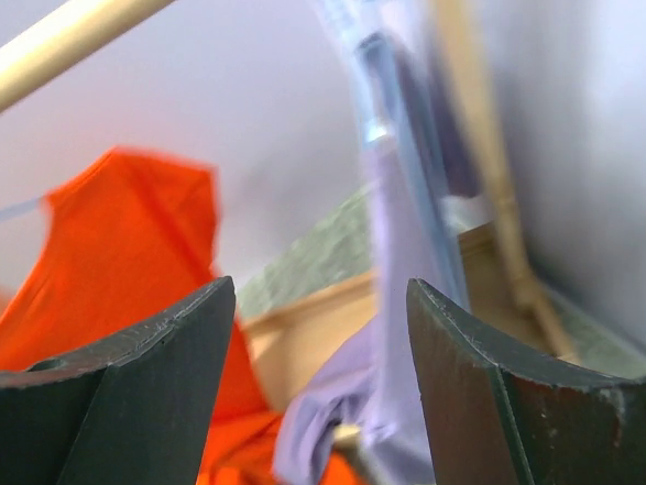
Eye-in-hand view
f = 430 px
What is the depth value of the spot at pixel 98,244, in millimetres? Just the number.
466
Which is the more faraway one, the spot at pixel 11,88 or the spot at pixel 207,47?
spot at pixel 207,47
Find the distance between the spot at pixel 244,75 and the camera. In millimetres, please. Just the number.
658
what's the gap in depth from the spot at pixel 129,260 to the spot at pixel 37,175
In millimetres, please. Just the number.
118
